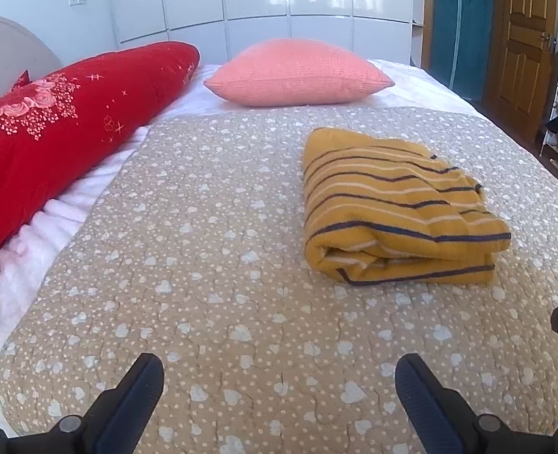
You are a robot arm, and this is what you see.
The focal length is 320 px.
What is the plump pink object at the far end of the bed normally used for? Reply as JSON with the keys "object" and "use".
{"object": "pink pillow", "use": "supporting the head while resting or sleeping"}
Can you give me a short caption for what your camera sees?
Folded striped cloth on a bed
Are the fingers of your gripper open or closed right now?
Open
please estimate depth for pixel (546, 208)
0.381 meters
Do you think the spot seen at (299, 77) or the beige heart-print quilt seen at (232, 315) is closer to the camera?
the beige heart-print quilt
